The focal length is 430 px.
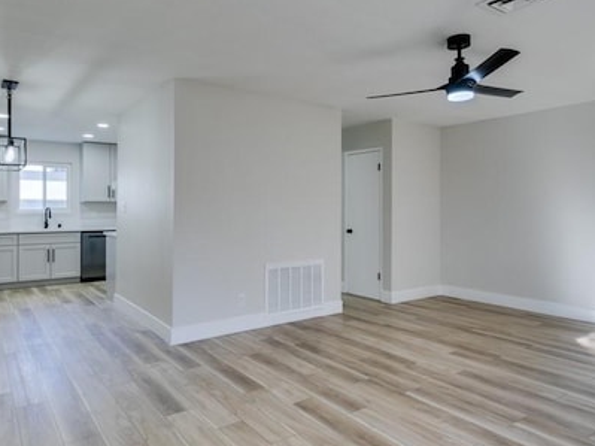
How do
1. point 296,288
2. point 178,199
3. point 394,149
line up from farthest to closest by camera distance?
point 394,149
point 296,288
point 178,199

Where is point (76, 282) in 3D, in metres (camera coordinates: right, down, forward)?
(-3.77, 1.01, 7.16)

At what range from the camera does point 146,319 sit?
15.1ft

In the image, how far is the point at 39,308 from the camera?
5430 mm

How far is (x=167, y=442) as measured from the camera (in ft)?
7.92

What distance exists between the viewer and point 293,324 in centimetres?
486

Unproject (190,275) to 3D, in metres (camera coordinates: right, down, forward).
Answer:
(-1.05, 0.50, 4.16)

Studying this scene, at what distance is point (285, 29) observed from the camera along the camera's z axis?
2927mm

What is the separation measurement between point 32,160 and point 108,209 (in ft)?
5.14

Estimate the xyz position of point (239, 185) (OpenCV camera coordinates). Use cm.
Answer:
(-62, -40, 448)

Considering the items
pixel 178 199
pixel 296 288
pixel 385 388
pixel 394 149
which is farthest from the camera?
pixel 394 149

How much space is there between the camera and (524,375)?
3530 millimetres

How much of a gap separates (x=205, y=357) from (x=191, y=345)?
0.36 metres

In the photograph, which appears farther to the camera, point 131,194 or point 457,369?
point 131,194

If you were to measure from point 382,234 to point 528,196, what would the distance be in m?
1.89

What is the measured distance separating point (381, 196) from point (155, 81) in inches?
136

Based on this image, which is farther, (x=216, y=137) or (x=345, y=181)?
(x=345, y=181)

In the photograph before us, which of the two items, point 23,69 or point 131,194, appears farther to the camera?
point 131,194

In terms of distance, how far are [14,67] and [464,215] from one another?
228 inches

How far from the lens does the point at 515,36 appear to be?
3.14 meters

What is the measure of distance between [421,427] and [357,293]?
3.90m

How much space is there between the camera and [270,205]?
4.75 m

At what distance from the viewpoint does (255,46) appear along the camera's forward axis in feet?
10.6
